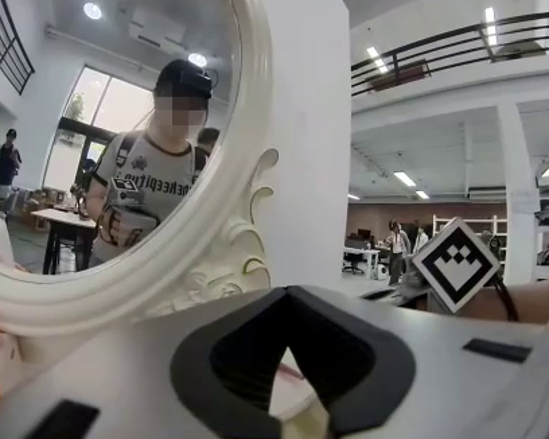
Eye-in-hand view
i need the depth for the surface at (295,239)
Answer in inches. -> 16.8
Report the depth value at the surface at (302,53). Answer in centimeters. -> 36.6
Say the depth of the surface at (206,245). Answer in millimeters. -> 249
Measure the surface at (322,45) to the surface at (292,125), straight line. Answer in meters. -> 0.295
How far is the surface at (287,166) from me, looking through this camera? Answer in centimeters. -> 38.2
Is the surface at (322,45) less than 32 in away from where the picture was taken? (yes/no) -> Yes
